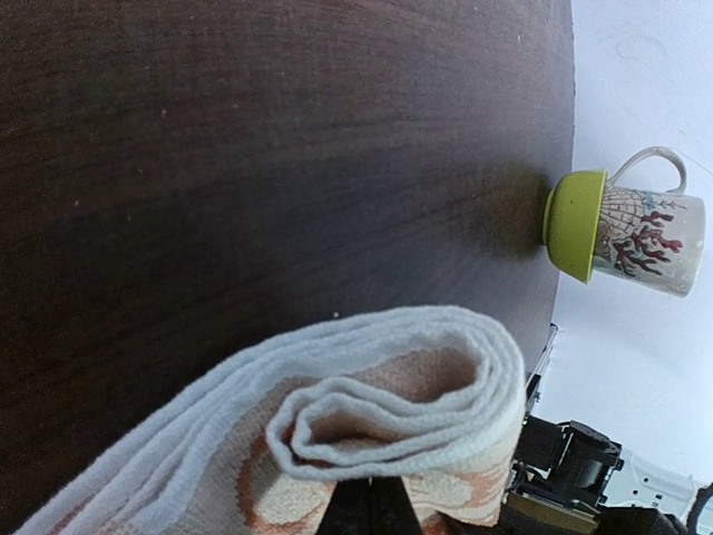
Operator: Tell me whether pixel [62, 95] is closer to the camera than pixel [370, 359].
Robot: Yes
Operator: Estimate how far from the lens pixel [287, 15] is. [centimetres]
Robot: 7.2 centimeters
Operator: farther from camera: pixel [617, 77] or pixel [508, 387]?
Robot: Pixel [617, 77]
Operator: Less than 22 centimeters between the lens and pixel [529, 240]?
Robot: No
